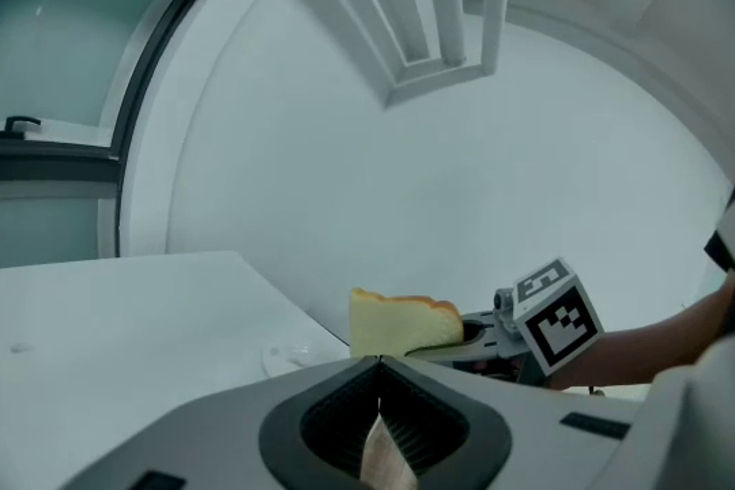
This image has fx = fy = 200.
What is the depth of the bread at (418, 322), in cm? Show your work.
Actual size ≈ 12.4 cm
Endpoints: (350, 322), (462, 322)
Size in the image = 462 - 350 = 112 px
Depth = focal length * actual size / size in the image = 200 * 12.4 / 112 = 22.1 cm
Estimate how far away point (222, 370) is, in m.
0.23
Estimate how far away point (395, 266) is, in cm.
114.3
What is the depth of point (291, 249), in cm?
100.6
